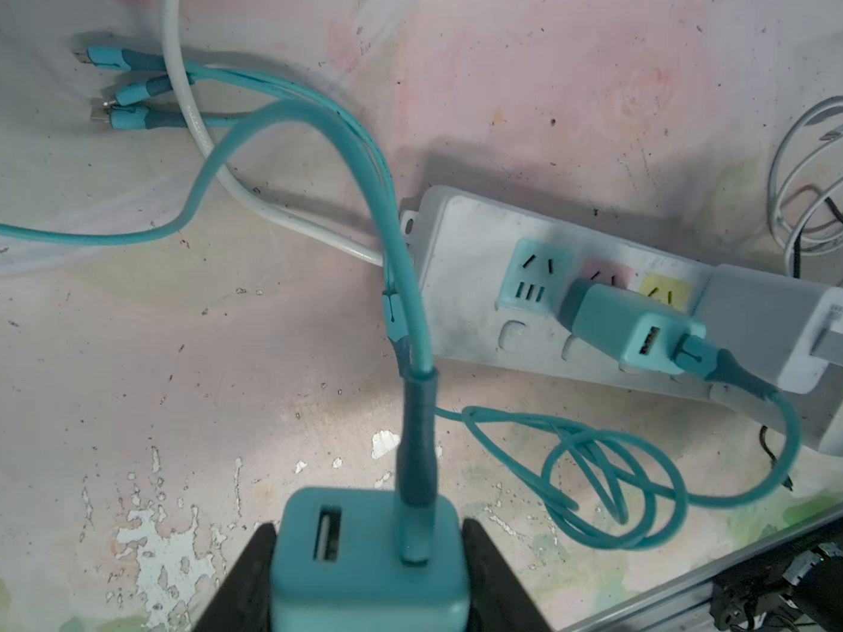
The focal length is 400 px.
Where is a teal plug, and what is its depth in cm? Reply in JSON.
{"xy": [630, 326], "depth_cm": 17.3}
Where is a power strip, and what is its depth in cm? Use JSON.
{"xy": [498, 259], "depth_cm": 19.5}
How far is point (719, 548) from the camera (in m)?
0.37
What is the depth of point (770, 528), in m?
0.38
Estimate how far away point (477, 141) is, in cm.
20.6
